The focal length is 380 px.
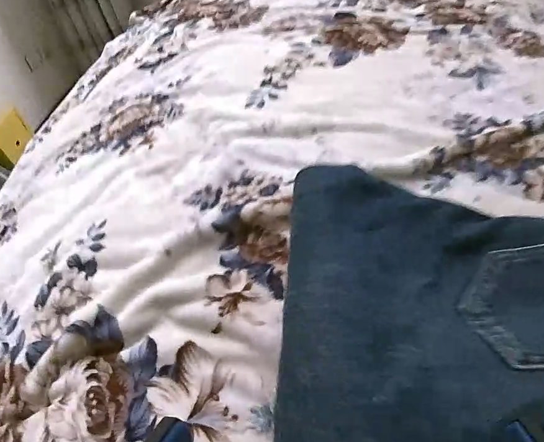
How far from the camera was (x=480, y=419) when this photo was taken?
0.436 feet

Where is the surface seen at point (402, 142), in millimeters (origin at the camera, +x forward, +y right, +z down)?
(431, 151, -99)

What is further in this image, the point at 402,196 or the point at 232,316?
the point at 232,316

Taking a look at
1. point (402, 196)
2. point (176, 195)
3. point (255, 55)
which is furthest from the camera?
point (255, 55)

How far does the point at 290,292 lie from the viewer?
19.6 centimetres

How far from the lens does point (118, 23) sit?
1.399 meters

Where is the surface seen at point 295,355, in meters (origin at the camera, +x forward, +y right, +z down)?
(0.165, 0.010, 0.061)

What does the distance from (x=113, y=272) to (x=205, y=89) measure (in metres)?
0.317

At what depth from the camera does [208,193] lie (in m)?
0.425

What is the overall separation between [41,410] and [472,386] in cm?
40.3

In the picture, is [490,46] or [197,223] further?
[490,46]

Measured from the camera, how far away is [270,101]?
51.6 cm

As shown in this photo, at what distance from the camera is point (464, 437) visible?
0.422 feet

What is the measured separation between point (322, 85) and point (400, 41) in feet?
0.634

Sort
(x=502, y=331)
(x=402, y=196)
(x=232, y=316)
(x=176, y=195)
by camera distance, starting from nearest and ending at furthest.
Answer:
(x=502, y=331), (x=402, y=196), (x=232, y=316), (x=176, y=195)

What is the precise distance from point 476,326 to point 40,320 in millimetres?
443

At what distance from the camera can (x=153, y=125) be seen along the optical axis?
0.538 meters

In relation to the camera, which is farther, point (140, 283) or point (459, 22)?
point (459, 22)

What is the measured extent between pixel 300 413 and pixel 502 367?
0.339 ft

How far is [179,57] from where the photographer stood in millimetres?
663

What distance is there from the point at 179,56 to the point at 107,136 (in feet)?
0.723

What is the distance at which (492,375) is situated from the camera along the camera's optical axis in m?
0.149

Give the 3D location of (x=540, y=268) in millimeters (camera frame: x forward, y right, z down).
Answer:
(191, 164, 22)
